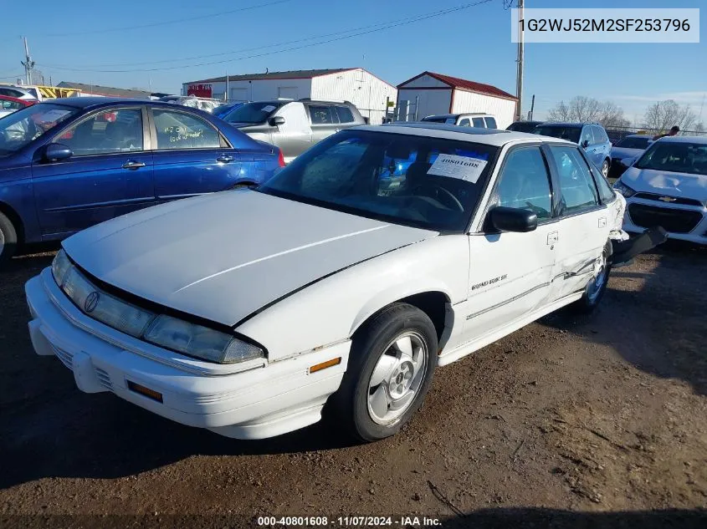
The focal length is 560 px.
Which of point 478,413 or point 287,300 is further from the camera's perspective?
point 478,413

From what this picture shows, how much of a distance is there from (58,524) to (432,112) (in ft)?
114

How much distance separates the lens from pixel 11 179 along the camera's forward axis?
473 centimetres

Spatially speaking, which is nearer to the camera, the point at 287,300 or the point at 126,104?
the point at 287,300

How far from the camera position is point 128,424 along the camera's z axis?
2.90 meters

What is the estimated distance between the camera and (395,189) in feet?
11.5

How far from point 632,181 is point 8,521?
8.33 m

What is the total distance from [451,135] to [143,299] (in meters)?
2.31

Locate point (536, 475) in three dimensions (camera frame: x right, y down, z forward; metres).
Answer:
(0.91, 1.05, 2.78)

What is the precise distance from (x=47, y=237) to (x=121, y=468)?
3.23 metres

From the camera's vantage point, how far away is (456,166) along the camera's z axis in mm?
3465

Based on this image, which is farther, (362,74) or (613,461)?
(362,74)

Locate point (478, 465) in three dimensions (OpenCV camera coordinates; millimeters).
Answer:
(631, 1021, 2822)

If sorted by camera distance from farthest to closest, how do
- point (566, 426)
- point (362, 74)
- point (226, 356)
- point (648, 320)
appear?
point (362, 74)
point (648, 320)
point (566, 426)
point (226, 356)

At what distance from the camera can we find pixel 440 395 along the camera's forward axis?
349cm

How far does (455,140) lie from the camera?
3656mm

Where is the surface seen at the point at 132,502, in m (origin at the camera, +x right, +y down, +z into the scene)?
(-0.94, 1.01, 2.37)

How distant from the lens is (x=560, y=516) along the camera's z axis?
8.20 feet

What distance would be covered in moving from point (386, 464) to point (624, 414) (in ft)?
5.44

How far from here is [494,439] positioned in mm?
3064

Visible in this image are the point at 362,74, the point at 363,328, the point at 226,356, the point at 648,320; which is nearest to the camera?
the point at 226,356

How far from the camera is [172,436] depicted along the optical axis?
2.84m

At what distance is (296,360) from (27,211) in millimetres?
3728
